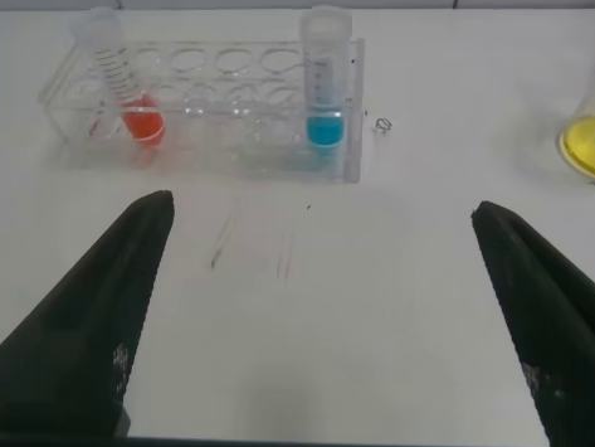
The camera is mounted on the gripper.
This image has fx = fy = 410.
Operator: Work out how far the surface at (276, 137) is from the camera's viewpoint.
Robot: About 34.9 cm
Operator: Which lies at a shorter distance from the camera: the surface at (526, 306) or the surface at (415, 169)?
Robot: The surface at (526, 306)
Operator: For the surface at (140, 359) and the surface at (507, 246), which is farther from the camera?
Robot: The surface at (140, 359)
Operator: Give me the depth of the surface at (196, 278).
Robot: About 29.0 cm
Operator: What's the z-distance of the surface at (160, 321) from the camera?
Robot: About 27.4 cm
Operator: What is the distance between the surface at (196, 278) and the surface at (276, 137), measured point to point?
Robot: About 13.8 cm
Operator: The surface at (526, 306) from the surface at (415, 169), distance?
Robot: About 25.1 cm
